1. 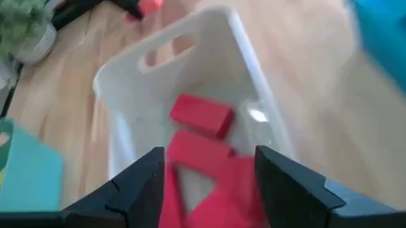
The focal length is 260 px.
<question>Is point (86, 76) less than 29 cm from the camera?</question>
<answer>no</answer>
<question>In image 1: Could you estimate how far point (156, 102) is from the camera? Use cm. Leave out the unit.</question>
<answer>28.5</answer>
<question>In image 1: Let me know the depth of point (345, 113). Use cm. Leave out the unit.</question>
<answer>21.1</answer>
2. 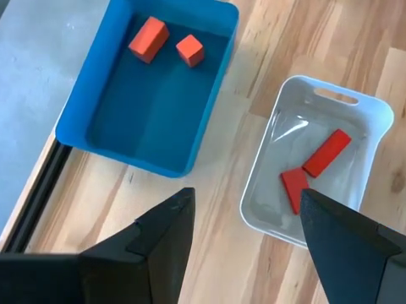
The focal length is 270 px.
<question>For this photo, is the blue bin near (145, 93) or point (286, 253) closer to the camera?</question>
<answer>point (286, 253)</answer>
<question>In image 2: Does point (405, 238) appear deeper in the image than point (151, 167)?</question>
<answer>no</answer>
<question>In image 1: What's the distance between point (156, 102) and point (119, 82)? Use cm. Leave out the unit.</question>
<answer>4.9</answer>
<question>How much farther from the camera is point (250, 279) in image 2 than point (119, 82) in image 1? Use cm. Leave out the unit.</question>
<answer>11.5</answer>
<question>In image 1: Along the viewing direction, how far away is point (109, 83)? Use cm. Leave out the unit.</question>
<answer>24.5</answer>
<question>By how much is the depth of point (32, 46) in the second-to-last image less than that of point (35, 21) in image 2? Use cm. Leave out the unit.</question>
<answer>107.8</answer>
